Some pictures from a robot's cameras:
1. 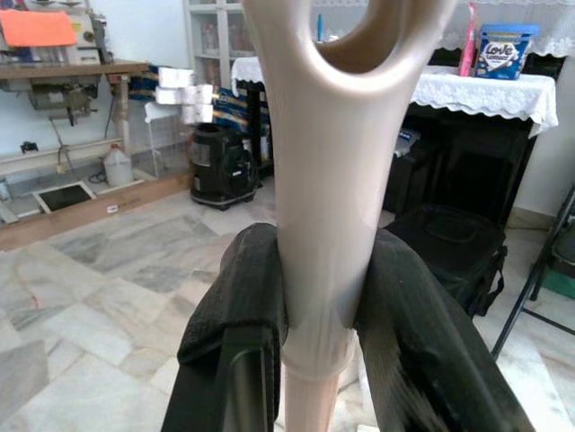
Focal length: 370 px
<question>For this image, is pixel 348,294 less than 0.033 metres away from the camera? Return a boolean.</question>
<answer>False</answer>
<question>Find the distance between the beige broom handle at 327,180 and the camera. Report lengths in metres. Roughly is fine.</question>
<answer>0.06 metres</answer>
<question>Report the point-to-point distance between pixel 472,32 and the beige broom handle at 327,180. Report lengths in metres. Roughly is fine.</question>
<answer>1.53 metres</answer>
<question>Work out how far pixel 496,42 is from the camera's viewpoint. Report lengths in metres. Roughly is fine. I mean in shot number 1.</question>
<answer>1.26 metres</answer>
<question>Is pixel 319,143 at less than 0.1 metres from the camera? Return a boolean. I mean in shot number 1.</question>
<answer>True</answer>
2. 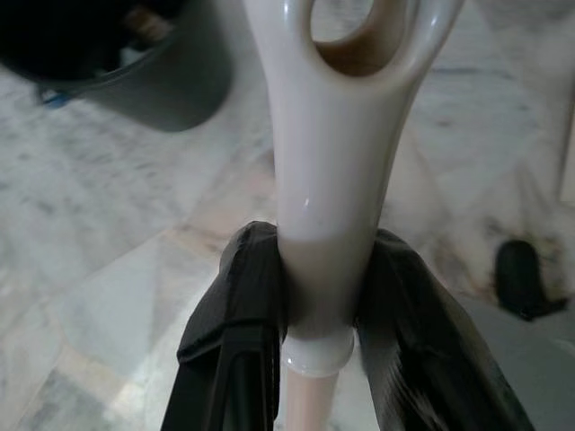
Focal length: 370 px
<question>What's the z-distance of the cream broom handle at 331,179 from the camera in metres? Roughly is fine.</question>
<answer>0.06 metres</answer>
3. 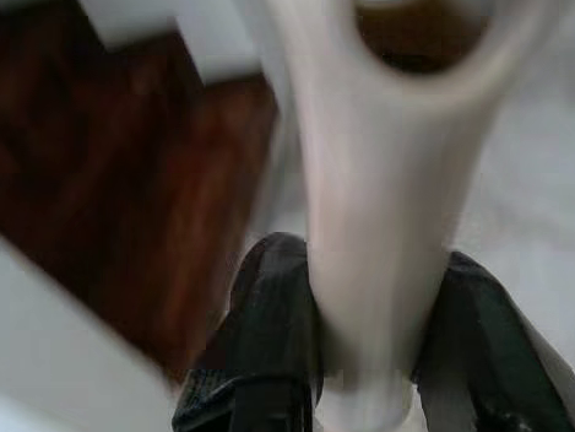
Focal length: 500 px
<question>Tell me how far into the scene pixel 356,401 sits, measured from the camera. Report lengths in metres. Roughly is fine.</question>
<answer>0.09 metres</answer>
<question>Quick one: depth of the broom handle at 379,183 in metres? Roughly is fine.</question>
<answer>0.06 metres</answer>
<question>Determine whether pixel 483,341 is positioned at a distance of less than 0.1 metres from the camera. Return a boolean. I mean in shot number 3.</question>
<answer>True</answer>
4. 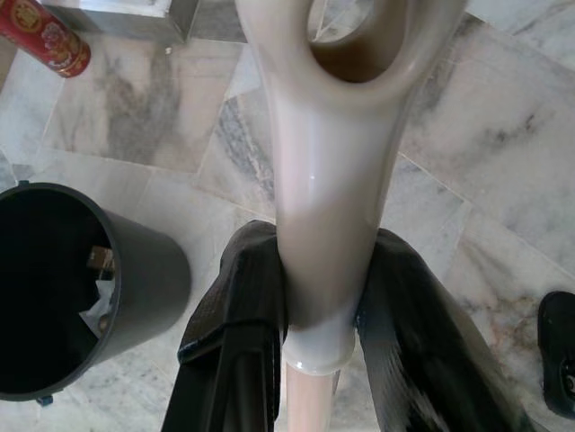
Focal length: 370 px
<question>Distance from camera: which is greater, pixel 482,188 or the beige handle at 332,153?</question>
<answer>Pixel 482,188</answer>
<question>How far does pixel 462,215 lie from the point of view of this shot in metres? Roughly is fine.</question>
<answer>0.68 metres</answer>
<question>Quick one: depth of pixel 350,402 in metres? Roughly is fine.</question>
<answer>0.66 metres</answer>
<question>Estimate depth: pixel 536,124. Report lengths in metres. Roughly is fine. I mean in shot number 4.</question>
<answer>0.69 metres</answer>
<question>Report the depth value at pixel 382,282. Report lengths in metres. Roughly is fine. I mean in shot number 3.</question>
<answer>0.07 metres</answer>
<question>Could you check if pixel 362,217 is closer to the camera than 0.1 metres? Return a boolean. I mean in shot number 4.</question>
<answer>True</answer>
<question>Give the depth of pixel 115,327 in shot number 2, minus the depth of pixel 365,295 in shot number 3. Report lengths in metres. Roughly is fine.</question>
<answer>0.61 metres</answer>
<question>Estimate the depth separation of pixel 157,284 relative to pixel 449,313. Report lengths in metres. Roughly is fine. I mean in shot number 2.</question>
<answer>0.61 metres</answer>
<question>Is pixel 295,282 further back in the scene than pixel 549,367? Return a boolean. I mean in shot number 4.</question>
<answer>False</answer>
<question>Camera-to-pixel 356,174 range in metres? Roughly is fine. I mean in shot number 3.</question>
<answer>0.06 metres</answer>
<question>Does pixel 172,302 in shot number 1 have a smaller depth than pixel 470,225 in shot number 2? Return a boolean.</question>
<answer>False</answer>
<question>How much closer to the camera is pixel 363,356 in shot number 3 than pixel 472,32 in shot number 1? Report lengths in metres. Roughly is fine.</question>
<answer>1.21 metres</answer>
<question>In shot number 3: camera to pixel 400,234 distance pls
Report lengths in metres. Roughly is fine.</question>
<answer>0.06 metres</answer>
